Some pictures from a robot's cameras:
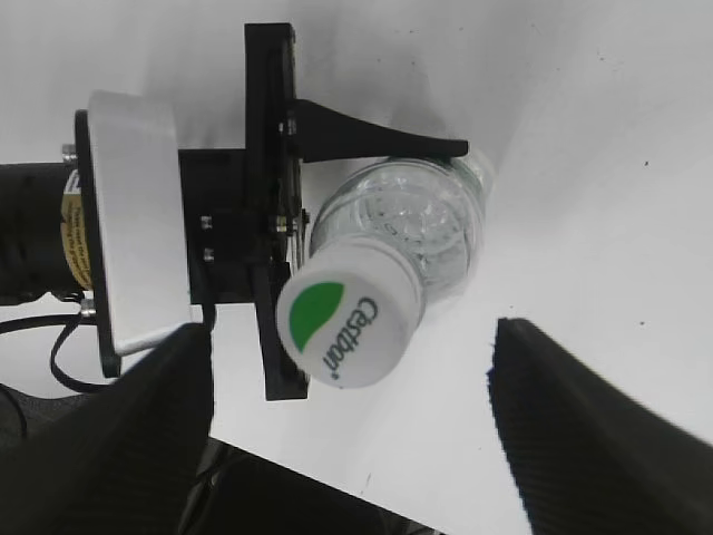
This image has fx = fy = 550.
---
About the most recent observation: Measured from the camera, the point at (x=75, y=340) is 360 millimeters away.
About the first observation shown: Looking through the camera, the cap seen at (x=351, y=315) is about 124 millimeters away.
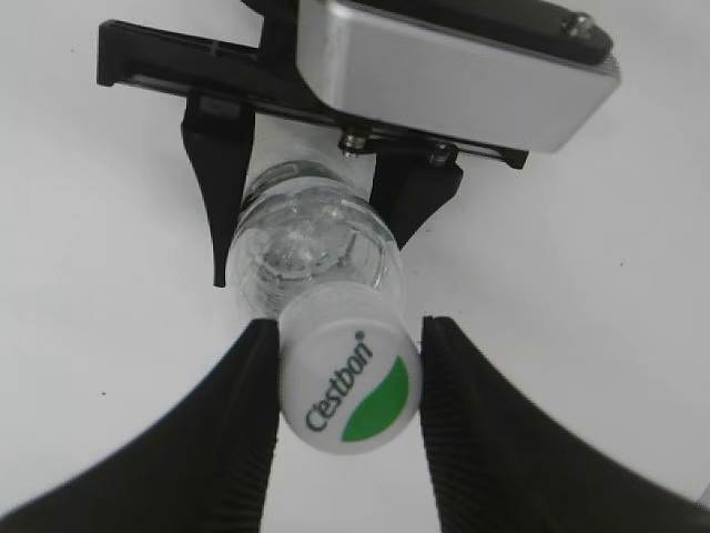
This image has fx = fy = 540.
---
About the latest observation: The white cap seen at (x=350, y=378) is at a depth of 111 millimeters.
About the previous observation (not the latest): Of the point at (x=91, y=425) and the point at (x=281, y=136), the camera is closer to the point at (x=91, y=425).
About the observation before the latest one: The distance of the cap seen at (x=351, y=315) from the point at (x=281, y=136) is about 118 millimeters.
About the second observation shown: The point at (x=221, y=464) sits 72 millimeters from the camera.
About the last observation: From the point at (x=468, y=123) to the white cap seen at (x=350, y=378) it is 64 millimeters.
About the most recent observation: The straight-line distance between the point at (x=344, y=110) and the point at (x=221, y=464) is 79 millimeters.
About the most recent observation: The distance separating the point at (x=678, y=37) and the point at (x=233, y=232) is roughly 266 millimeters.
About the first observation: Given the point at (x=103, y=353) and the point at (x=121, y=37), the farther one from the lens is the point at (x=121, y=37).
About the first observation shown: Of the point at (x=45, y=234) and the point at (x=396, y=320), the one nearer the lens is the point at (x=396, y=320).
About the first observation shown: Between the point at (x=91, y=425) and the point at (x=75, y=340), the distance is 320 millimeters.
